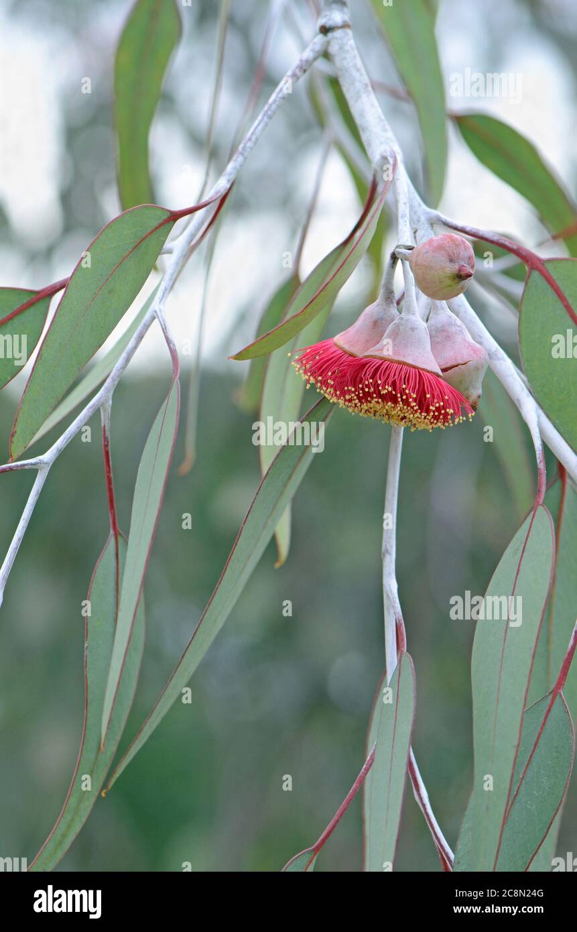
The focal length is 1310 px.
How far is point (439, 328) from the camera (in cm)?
29.6
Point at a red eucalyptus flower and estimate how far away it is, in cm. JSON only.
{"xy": [384, 372], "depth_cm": 30.9}
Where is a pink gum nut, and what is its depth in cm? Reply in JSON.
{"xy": [457, 353], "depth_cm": 29.2}
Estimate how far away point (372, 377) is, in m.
0.312
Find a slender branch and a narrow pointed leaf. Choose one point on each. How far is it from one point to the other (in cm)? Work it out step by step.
Slender branch: at (397, 628), depth ≈ 31.1 cm
Narrow pointed leaf: at (236, 569), depth ≈ 30.8 cm
Difference in the image plane ≈ 4.1 cm
Depth difference = 31.1 − 30.8 = 0.3 cm
Total distance = √(difference in the image plane² + depth difference²) = √(4.1² + 0.3²) = 4.1 cm
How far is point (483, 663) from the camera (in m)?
0.288
